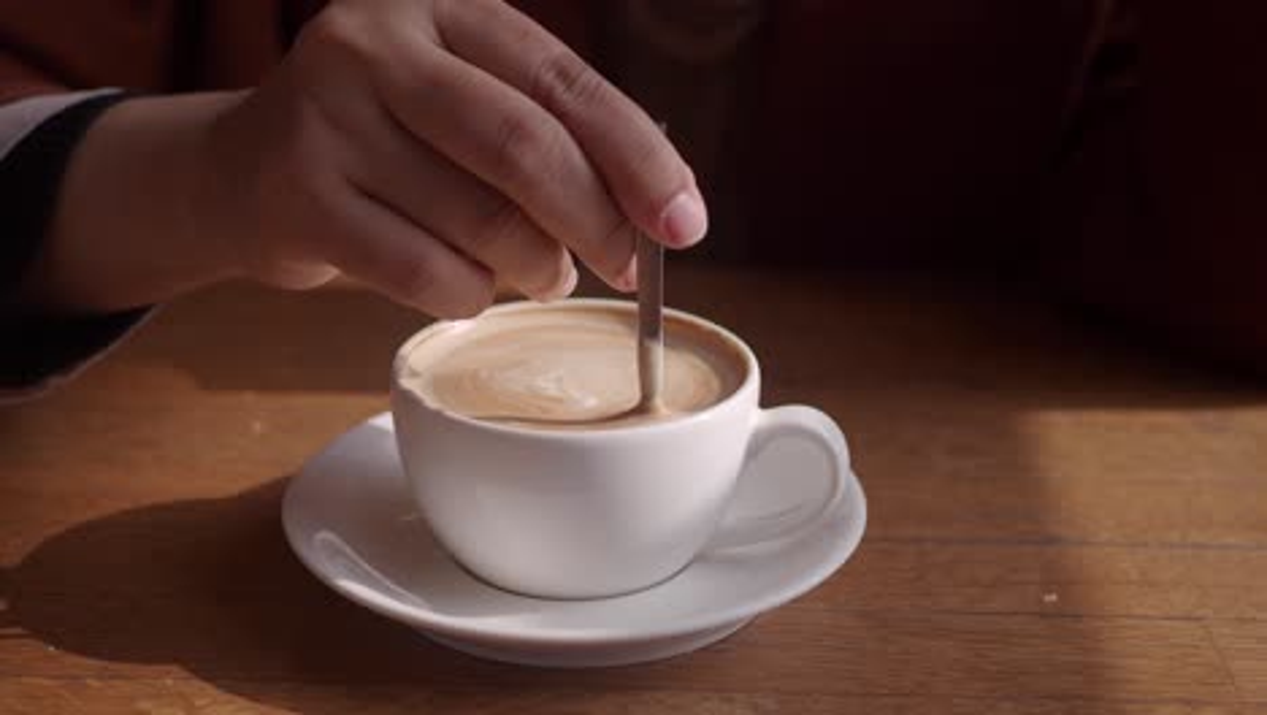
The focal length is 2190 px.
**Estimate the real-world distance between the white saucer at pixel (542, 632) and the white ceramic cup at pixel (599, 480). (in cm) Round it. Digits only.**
4

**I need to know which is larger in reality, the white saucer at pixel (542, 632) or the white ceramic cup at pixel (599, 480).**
white saucer

